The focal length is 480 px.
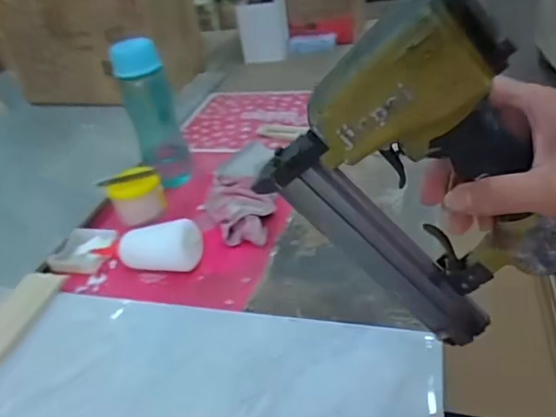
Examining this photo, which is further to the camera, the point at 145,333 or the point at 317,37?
the point at 317,37

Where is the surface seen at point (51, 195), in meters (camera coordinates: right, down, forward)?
(-0.392, -0.023, 0.834)

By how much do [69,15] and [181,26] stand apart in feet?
0.779

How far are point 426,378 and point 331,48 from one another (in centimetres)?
102.3

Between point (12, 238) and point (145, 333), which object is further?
point (12, 238)

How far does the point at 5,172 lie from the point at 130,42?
1.414ft

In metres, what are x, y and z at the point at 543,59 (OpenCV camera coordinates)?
(1.068, -0.598, 1.934)

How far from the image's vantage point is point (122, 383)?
0.463 metres

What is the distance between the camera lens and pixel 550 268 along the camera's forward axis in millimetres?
306

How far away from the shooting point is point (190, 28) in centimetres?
114.7

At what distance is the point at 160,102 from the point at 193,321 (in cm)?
39.4

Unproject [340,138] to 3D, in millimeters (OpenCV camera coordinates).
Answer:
(35, -39, 268)

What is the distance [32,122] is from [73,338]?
29.36 inches

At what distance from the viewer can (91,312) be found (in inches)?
21.65

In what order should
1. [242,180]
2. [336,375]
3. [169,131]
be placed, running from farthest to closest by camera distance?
[169,131]
[242,180]
[336,375]

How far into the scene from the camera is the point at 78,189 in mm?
843

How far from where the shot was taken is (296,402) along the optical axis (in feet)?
1.403

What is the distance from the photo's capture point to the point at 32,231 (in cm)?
79.6

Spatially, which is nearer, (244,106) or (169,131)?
(169,131)

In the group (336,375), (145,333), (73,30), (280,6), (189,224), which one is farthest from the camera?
(280,6)

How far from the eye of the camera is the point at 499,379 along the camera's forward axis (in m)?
0.672

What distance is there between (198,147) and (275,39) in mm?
485

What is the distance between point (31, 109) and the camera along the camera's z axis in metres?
1.180
